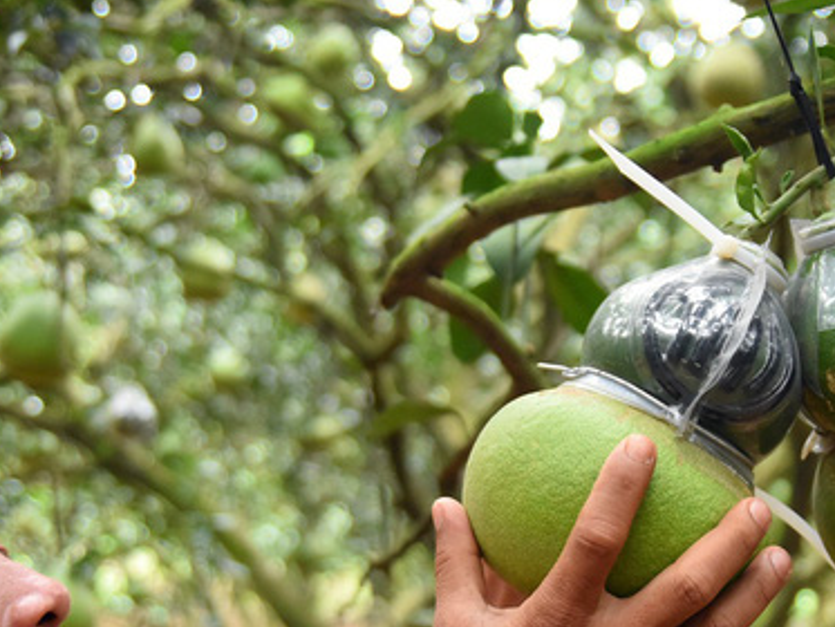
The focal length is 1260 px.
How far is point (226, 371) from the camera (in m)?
4.76
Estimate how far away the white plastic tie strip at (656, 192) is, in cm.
93.9
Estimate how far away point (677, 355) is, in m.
0.93
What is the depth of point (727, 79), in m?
2.55
